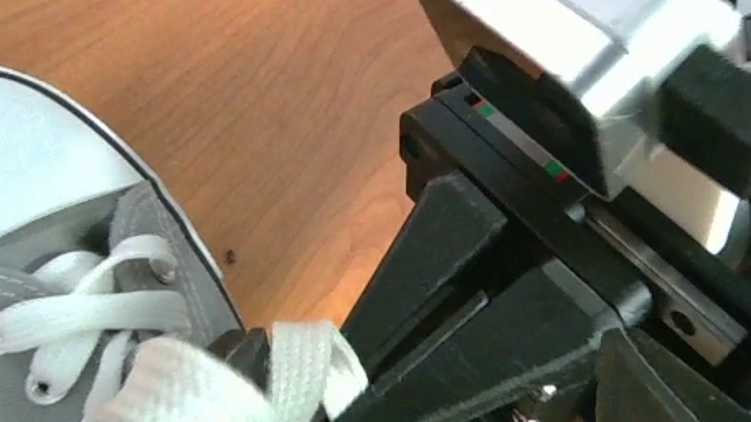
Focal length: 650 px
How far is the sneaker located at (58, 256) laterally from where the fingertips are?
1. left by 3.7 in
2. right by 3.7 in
1
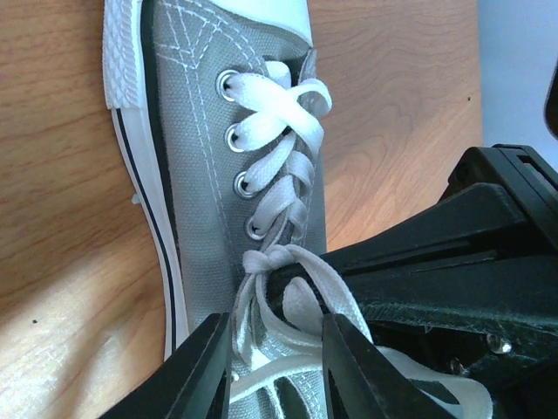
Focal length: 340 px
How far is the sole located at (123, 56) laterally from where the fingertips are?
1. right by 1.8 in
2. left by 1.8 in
2
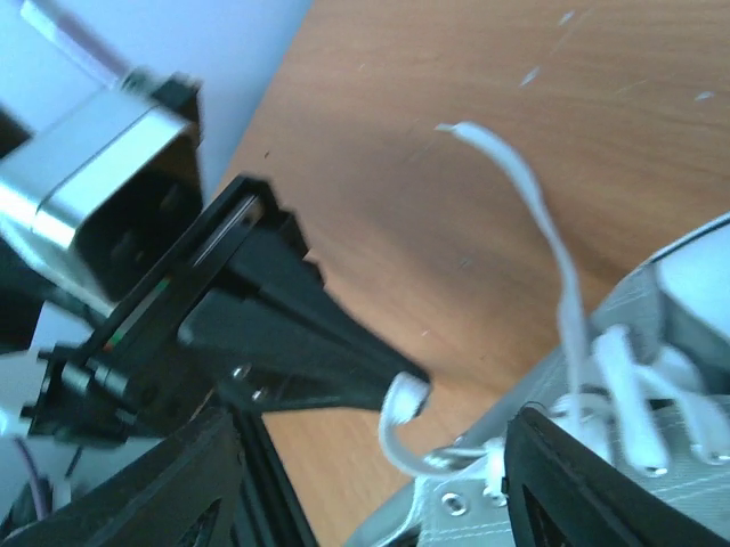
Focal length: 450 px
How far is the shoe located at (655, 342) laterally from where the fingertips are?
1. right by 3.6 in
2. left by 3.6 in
1
